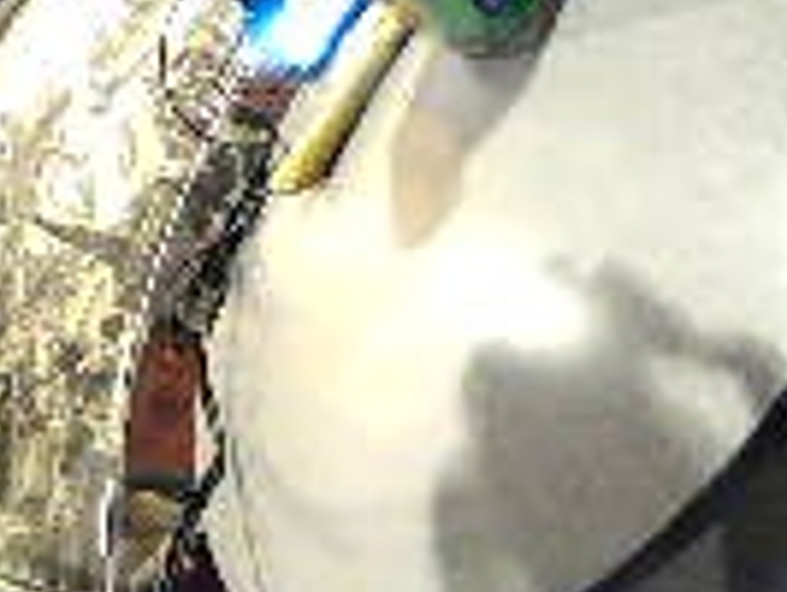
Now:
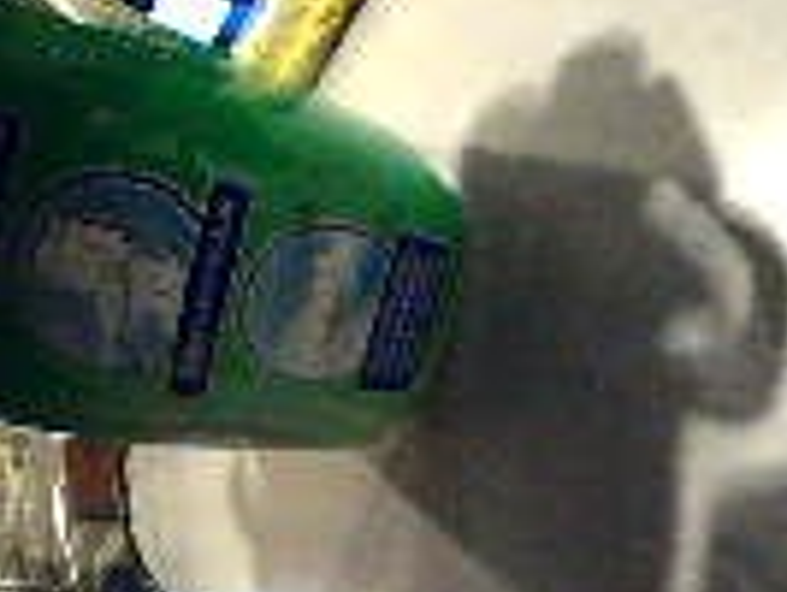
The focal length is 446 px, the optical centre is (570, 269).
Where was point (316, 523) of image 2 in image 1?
[417, 147]
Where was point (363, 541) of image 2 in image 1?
[456, 115]
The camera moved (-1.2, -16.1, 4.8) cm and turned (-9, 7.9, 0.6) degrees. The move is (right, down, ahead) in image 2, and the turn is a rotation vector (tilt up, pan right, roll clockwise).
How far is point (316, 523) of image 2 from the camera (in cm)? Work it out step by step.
In image 1: (417, 147)
Lens distortion: too large to triangulate
Estimated depth ≈ 11.6 cm
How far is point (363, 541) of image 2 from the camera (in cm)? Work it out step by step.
In image 1: (456, 115)
Lens distortion: too large to triangulate
Estimated depth ≈ 10.3 cm
